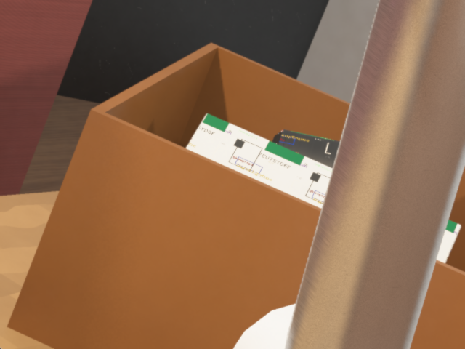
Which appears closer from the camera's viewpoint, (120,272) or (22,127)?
(120,272)

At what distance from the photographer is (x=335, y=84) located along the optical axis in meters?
5.399

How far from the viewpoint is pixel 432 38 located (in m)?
0.944

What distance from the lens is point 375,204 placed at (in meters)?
0.977

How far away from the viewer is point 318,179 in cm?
138.4

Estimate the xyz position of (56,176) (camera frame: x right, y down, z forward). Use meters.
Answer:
(-0.415, 0.004, 4.340)

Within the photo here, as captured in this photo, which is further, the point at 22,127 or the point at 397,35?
the point at 22,127

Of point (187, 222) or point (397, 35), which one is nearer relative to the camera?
point (397, 35)

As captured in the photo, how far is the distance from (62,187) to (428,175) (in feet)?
1.238

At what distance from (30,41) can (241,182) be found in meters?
0.626

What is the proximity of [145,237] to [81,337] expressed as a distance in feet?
0.287

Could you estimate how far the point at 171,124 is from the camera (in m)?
1.574

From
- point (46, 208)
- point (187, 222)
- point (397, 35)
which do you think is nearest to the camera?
point (397, 35)

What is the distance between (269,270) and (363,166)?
293 mm

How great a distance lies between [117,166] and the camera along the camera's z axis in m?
1.265

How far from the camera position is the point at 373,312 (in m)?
0.996

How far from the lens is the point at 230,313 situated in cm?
126.9

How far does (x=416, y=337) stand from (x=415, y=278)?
0.256 meters

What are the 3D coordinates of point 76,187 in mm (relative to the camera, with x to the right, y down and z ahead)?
(-108, 9, 1274)

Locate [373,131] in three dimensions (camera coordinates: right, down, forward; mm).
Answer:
(74, -22, 969)

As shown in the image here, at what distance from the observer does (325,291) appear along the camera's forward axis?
100.2 cm

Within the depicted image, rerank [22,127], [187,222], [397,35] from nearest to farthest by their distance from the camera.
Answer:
[397,35] < [187,222] < [22,127]

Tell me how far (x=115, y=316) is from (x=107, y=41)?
382.2cm
